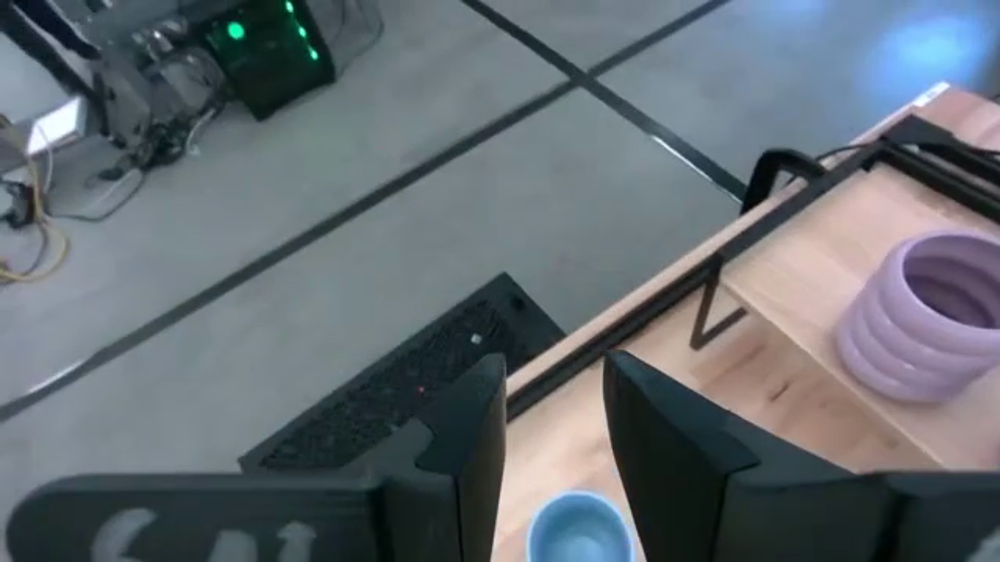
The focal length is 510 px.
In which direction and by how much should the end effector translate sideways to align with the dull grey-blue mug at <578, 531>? Right 56 mm.
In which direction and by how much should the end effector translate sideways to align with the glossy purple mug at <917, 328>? Right 246 mm.
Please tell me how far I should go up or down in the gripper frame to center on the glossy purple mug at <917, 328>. Down 76 mm.
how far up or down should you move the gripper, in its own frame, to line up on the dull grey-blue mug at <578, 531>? Down 312 mm.
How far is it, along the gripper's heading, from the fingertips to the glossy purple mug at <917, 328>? 189 mm.
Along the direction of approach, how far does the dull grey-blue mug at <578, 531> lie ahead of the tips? 260 mm.
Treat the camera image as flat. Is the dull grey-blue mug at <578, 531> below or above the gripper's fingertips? Below.
